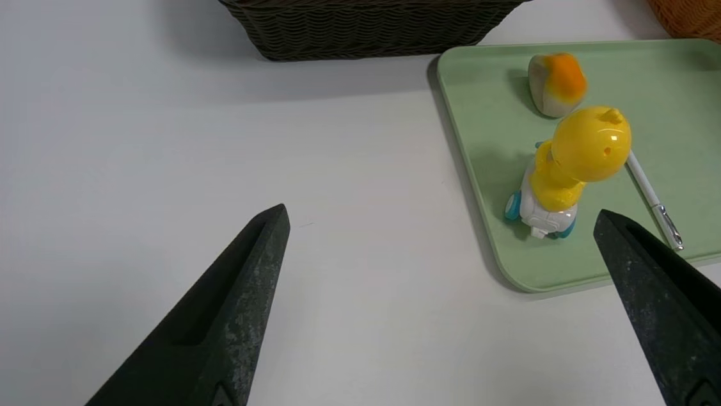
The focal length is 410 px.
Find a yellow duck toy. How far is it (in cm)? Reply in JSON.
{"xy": [584, 154], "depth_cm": 27.8}
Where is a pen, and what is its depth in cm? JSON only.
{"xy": [666, 223], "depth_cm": 38.0}
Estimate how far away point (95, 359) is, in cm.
27.5
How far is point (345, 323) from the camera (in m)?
0.310
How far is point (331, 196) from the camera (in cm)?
35.1
